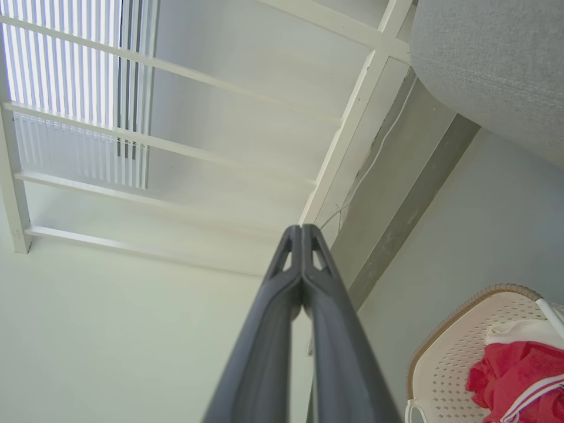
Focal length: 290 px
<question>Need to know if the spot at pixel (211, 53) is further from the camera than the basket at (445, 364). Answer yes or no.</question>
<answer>Yes</answer>
